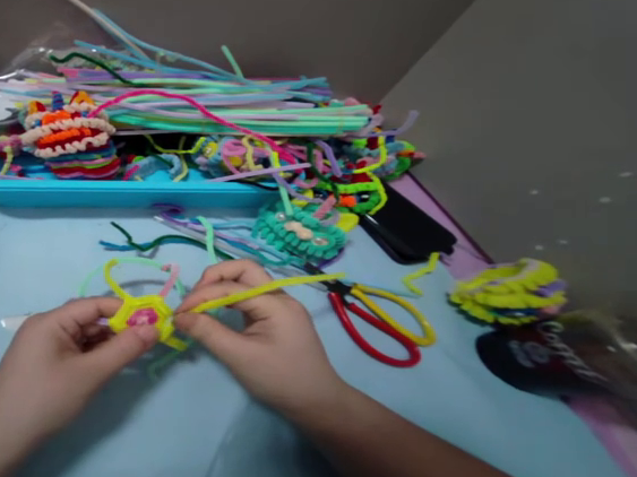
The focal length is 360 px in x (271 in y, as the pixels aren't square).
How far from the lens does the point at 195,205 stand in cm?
38.6

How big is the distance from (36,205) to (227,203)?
0.217 meters

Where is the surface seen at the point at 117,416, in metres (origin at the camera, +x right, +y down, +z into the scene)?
(-0.137, 0.173, 0.252)

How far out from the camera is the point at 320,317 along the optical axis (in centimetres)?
39.6

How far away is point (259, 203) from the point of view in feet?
1.329

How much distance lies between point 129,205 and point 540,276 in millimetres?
390

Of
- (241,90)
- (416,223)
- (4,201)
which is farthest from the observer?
(416,223)

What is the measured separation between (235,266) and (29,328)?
5.72 inches

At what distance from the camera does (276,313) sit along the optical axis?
245 millimetres

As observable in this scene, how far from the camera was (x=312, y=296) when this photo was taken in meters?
0.407

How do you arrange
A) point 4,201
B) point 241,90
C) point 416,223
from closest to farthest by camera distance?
point 4,201 → point 241,90 → point 416,223

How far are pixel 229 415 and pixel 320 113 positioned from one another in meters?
0.379

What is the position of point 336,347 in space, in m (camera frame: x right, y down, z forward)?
(0.009, 0.128, 0.387)

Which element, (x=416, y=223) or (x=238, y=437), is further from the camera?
(x=416, y=223)

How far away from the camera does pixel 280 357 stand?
236mm

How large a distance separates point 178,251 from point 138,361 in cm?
13.6

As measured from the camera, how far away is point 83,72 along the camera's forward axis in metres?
0.305

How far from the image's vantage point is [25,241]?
276 millimetres

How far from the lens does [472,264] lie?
0.540 meters

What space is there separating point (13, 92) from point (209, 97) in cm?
23.3

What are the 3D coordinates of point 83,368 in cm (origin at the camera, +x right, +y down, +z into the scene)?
(-12.3, 10.1, 18.4)
